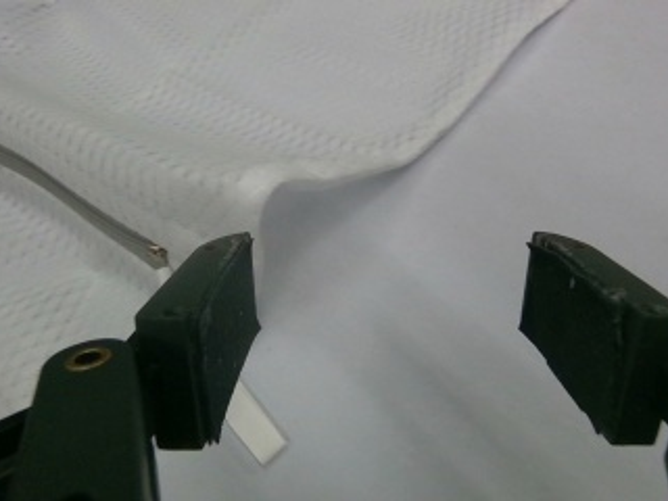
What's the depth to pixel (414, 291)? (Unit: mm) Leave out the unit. 162
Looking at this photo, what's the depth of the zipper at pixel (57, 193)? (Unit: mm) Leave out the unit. 211
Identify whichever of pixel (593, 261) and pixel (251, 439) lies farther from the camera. pixel (251, 439)
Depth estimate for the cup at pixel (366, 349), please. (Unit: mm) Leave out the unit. not visible
